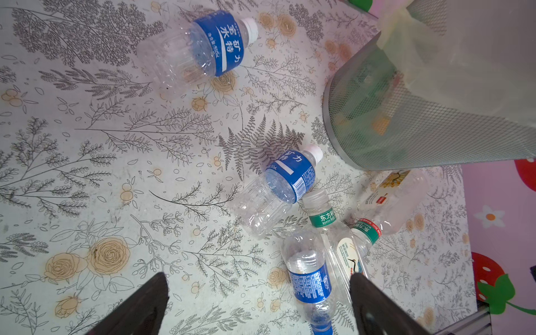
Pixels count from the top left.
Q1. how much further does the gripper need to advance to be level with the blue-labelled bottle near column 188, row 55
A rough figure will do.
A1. That'd be 8 inches.

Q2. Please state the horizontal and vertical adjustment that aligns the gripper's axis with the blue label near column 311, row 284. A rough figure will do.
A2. Move the gripper 3 inches right and 6 inches down.

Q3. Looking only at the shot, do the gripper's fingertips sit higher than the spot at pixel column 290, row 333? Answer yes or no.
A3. Yes.

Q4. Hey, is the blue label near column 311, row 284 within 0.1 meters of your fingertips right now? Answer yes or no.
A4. no

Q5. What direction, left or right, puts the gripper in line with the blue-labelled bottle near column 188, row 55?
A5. I'd say left.

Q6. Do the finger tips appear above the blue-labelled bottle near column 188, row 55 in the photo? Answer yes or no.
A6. No.

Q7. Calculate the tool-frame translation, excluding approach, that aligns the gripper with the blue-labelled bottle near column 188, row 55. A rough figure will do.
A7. It's 3 inches left and 4 inches up.

